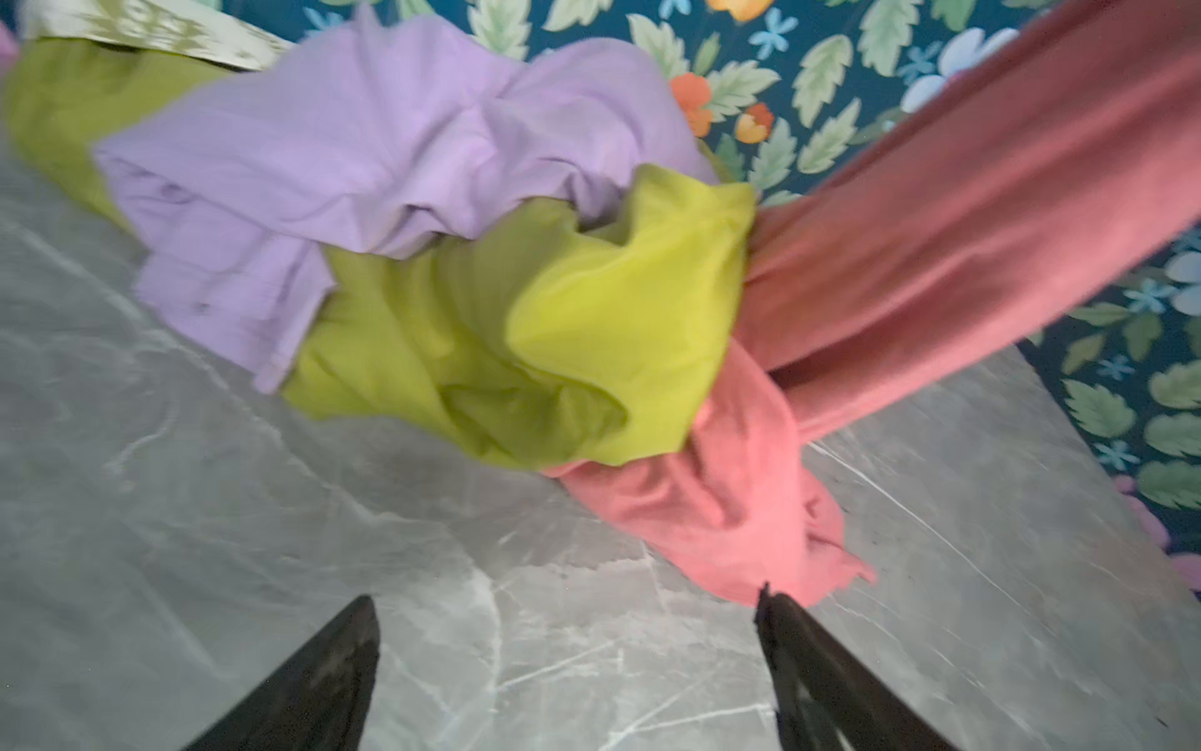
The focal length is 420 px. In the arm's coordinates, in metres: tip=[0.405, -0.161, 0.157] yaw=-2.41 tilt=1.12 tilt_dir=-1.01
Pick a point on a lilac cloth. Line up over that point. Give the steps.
Lilac cloth: at (398, 134)
Going straight down, the gripper lands at: (477, 668)
Error right in the image ≈ -0.092 m
Error up in the image ≈ 0.244 m
Image right, in the arm's axes = (cos(yaw), sin(yaw)) = (cos(-2.41), sin(-2.41)) = (-0.744, -0.668)
Image up, in the arm's axes = (-sin(yaw), cos(yaw)) = (0.668, -0.744)
Move = error right * image right + error up * image up = -0.092 * (-0.744, -0.668) + 0.244 * (0.668, -0.744) = (0.231, -0.120) m
New position = tip + move = (0.405, -0.161) + (0.231, -0.120) = (0.636, -0.281) m
Length of the move = sqrt(0.231^2 + (-0.120)^2) = 0.260 m
Already lined up (within 0.02 m)? 0.260 >= 0.02, so no
